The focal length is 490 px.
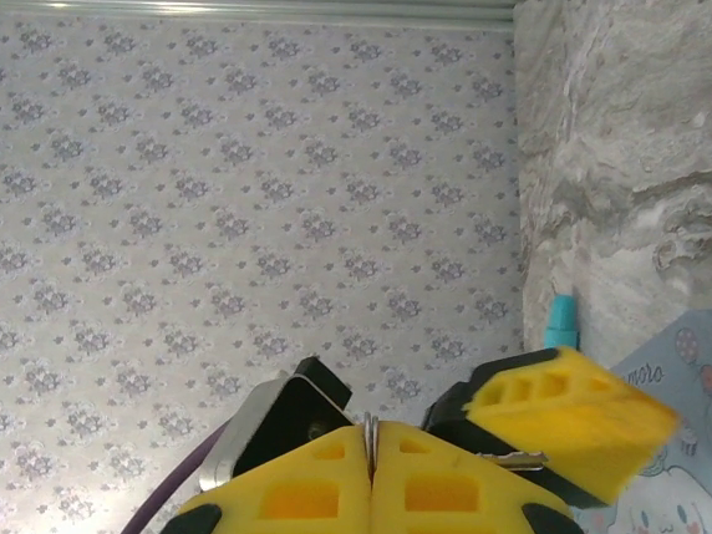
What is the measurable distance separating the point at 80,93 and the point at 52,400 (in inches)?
18.26

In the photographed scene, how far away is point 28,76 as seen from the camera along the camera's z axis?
2.494 ft

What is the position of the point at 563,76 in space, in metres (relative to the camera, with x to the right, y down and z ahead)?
(0.236, -0.217, 0.545)

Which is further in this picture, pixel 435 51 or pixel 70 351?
pixel 435 51

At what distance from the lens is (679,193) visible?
0.346 m

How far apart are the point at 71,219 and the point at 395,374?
1.752 feet

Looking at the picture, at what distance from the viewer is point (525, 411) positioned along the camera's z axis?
0.150 metres

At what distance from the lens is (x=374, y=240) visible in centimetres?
72.8

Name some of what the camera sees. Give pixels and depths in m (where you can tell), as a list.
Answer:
- case (695, 467): 0.222 m
- ring (371, 435)

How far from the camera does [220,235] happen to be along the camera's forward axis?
729mm

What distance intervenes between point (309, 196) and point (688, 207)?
20.03 inches

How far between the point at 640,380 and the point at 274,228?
0.556m

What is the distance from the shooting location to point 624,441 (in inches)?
5.40

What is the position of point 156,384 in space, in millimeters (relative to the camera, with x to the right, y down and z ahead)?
(-288, 169, 704)

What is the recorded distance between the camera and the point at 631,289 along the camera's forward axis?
15.85 inches

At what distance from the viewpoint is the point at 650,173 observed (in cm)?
38.0

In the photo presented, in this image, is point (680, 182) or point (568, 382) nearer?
point (568, 382)
